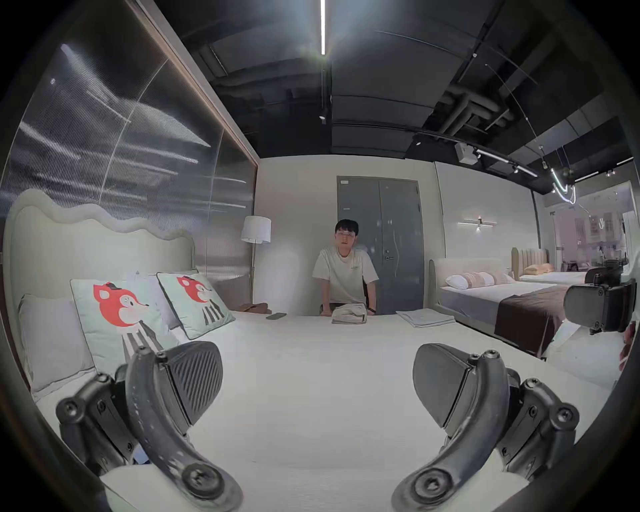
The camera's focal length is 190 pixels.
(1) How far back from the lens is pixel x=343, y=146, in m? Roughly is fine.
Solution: 2.75 m.
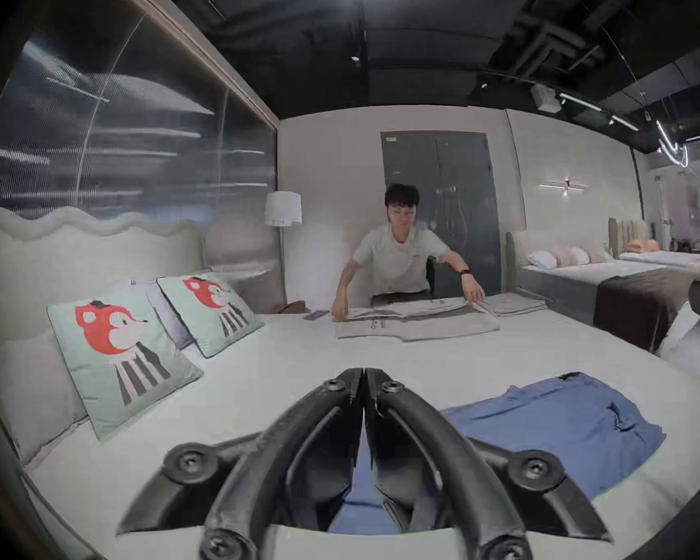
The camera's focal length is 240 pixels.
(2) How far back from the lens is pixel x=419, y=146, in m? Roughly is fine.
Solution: 2.53 m.
